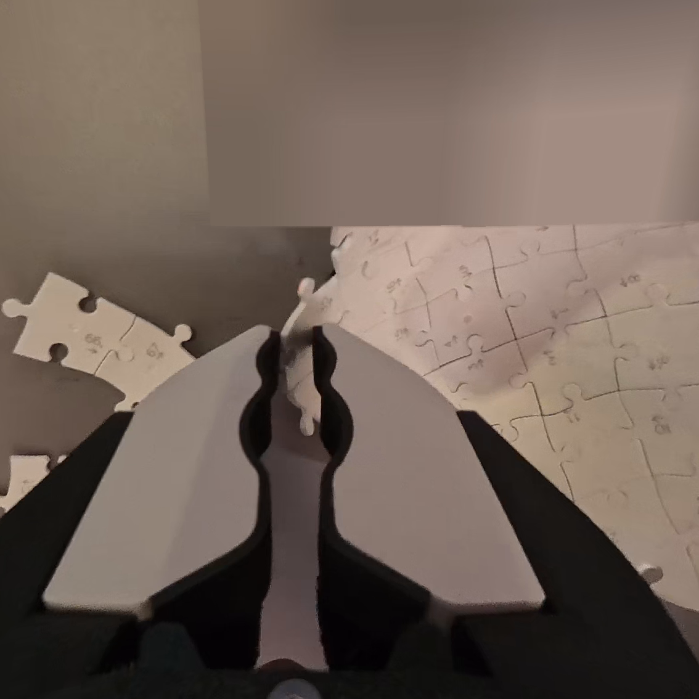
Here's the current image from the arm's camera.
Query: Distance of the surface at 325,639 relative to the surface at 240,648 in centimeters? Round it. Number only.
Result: 4
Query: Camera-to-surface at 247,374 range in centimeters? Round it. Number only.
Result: 10
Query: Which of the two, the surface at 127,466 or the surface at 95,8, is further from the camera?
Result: surface at 95,8
